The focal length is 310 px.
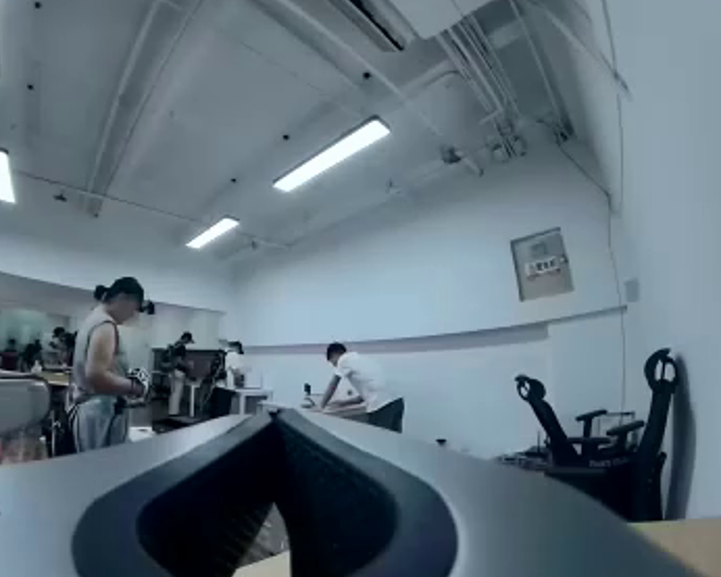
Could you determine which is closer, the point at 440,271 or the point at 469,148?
the point at 469,148

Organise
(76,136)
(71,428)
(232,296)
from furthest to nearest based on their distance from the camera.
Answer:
(232,296)
(76,136)
(71,428)

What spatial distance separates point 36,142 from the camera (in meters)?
2.101

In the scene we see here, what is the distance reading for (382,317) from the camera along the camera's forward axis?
362.8cm

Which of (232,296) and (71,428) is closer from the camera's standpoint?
(71,428)

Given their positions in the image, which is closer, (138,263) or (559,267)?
(559,267)

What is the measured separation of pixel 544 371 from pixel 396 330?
4.871 feet

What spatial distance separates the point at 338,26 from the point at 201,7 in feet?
3.057

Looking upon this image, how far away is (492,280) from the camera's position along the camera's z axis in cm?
293.3

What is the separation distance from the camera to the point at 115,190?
3.188m

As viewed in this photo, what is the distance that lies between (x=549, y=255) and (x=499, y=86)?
141.5 cm

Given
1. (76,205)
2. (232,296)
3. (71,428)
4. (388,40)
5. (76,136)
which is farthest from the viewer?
(232,296)

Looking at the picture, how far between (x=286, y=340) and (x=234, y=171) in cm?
252.2

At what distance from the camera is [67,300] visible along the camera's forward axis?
13.655ft

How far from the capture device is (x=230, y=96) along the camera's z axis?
7.374ft

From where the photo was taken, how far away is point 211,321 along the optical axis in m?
5.534

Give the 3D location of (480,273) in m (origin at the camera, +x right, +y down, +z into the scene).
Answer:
(1.128, -0.125, 3.012)

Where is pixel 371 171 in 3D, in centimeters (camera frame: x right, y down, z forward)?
(15.6, -126.5, 336.0)

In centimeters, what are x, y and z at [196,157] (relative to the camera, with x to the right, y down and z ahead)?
(-173.9, -144.0, 294.2)

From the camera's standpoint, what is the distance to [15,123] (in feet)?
5.782

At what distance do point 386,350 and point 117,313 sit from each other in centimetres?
280.0

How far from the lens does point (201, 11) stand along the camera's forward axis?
56.21 inches

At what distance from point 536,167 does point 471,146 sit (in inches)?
25.00
